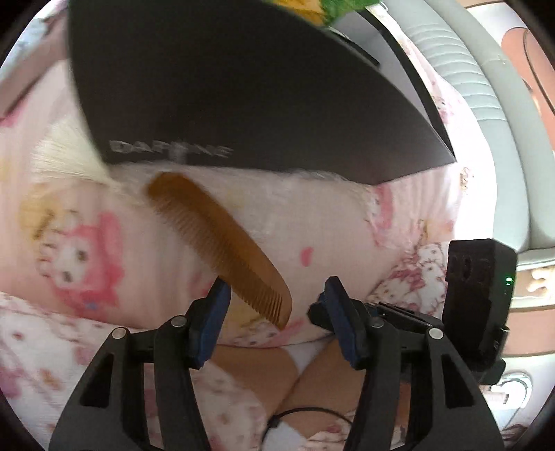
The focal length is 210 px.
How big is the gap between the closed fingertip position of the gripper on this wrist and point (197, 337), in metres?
0.069

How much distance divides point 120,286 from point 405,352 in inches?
7.13

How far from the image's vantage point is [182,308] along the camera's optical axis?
0.490 feet

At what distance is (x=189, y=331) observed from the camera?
7.0cm

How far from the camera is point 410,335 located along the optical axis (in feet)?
0.223

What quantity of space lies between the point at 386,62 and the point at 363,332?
1.105 feet

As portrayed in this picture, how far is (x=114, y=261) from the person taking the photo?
0.124 m

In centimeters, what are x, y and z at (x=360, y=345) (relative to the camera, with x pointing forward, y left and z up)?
(6.6, -3.1, -4.3)

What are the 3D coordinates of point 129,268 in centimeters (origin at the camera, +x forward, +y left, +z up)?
(13.1, 11.1, -2.9)

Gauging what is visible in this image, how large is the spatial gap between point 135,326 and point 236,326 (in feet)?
0.286

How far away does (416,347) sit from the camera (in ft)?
0.202

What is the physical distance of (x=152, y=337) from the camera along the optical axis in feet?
0.223

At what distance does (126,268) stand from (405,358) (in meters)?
0.179

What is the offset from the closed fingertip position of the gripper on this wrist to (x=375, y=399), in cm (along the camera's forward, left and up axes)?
(-9.0, -2.8, -1.2)

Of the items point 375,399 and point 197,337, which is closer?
point 375,399

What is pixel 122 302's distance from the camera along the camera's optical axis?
0.415 feet

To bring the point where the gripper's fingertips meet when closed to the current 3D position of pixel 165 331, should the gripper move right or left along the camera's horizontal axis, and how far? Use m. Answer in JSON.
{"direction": "left", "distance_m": 0.042}

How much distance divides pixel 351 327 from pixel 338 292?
0.077 ft

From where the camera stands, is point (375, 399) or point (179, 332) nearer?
point (375, 399)

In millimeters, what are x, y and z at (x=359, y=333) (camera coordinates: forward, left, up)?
(70, -32, -40)

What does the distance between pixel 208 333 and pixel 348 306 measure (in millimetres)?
61

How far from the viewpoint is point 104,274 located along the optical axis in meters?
0.120

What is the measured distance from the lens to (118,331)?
62mm
